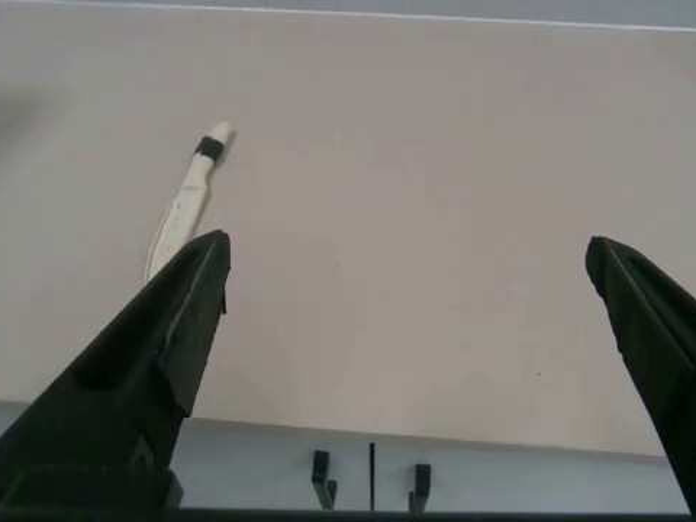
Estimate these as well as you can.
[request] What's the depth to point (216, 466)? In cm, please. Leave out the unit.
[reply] 37.8
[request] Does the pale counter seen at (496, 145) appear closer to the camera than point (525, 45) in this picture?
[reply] yes
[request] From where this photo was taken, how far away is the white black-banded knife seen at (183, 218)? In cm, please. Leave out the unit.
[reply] 38.7
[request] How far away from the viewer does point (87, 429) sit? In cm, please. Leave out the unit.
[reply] 6.9
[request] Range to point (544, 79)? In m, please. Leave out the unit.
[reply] 0.512
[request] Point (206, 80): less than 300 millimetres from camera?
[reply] no
